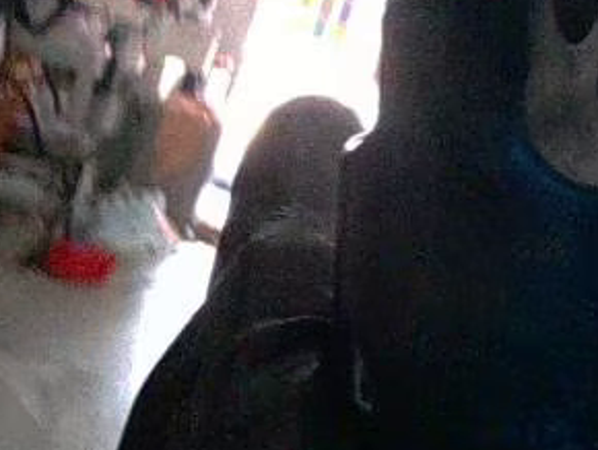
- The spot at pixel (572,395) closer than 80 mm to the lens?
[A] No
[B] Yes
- [B]
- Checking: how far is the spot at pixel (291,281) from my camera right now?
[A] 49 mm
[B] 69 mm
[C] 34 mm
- [B]
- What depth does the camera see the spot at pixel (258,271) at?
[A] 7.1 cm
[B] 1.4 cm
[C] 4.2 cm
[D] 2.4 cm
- [A]
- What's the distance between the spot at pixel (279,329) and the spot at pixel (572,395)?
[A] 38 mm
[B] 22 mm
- [B]
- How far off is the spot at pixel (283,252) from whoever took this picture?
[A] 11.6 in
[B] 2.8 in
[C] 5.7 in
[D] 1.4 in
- [B]
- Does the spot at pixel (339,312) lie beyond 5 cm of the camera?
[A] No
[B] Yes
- [B]
